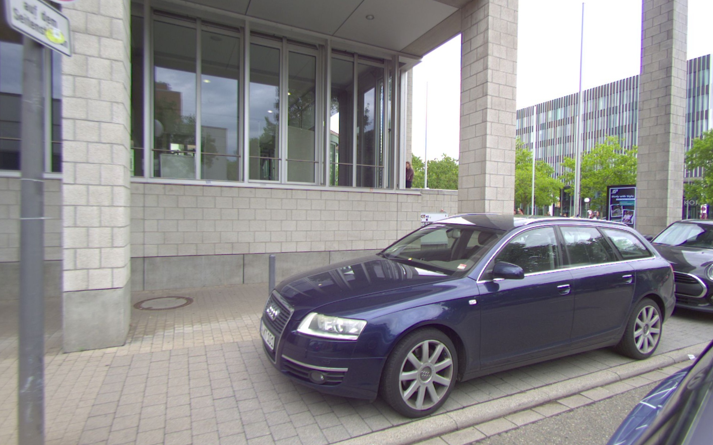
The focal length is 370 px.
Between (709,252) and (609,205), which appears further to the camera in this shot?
(609,205)

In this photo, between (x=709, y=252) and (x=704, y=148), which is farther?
(x=704, y=148)

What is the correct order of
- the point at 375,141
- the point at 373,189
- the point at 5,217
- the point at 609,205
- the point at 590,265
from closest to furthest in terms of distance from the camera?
1. the point at 590,265
2. the point at 5,217
3. the point at 373,189
4. the point at 375,141
5. the point at 609,205

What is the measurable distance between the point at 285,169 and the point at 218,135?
62.3 inches

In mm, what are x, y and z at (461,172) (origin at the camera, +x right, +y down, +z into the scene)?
(1797, -829, 6367)

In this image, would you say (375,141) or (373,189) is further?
(375,141)

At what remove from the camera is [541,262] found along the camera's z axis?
151 inches

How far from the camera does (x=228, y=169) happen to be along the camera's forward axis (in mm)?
8015

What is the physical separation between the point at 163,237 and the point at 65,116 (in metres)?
3.01

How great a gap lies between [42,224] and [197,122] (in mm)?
5300

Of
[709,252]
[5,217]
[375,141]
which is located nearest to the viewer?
[5,217]

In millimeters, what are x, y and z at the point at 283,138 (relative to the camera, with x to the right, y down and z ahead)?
(-1477, -1637, 7498)

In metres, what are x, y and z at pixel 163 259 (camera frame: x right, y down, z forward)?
(-3.25, 0.60, 6.22)

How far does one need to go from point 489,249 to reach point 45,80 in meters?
3.24

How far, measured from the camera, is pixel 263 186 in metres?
6.90

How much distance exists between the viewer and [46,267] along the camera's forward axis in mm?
2012

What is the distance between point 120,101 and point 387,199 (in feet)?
17.7

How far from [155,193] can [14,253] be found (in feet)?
6.64

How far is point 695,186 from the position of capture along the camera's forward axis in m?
33.2

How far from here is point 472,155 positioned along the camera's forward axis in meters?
6.14

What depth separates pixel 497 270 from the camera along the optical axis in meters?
5.20

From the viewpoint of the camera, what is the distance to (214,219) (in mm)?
6567

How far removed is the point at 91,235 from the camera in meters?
3.62
